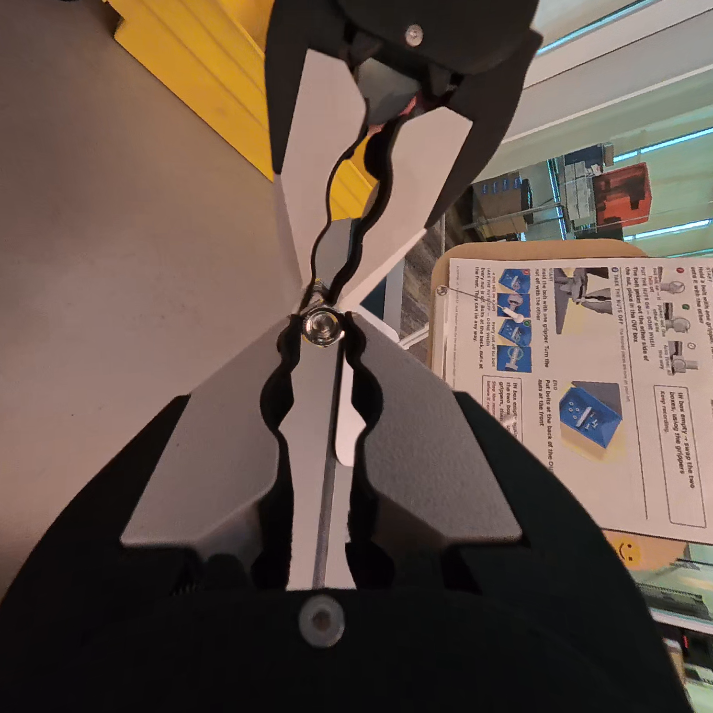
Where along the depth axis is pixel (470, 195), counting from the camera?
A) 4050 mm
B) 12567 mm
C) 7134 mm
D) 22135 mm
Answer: A)
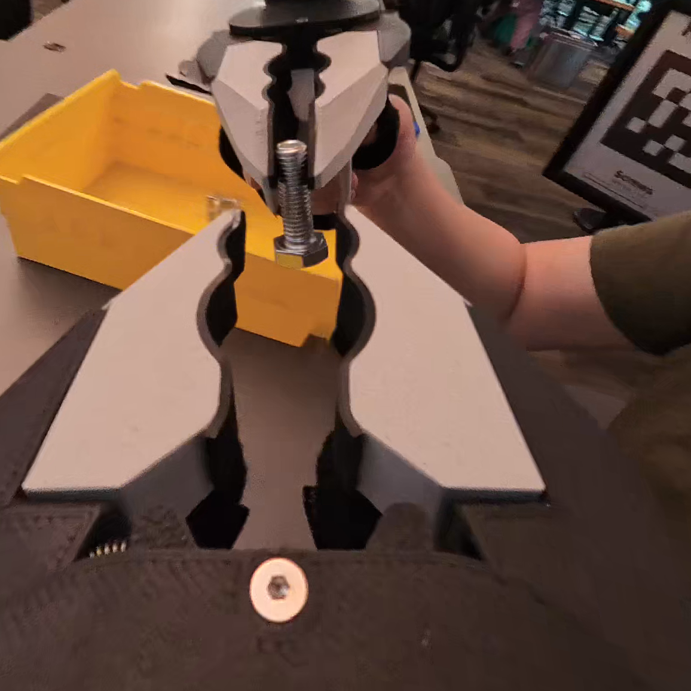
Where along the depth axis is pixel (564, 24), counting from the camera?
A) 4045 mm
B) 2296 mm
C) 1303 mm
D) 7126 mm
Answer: A)
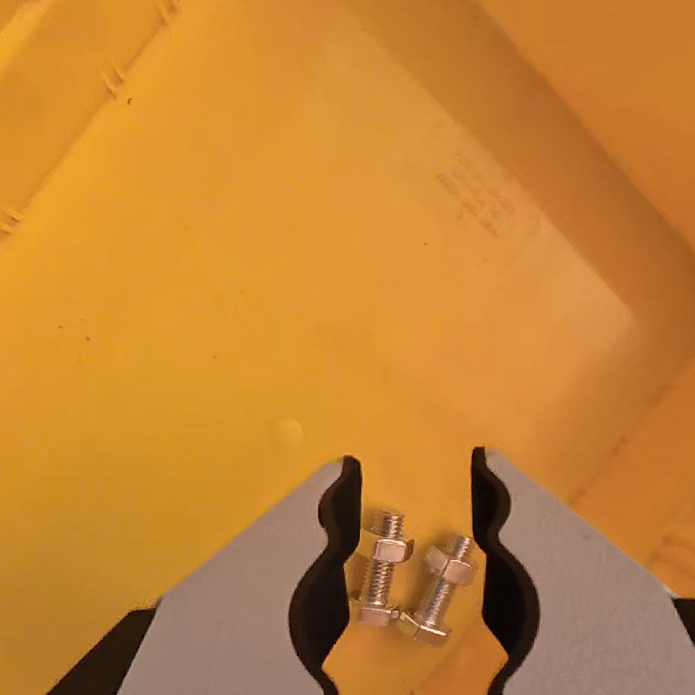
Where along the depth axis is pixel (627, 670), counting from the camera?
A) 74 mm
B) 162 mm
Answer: A)
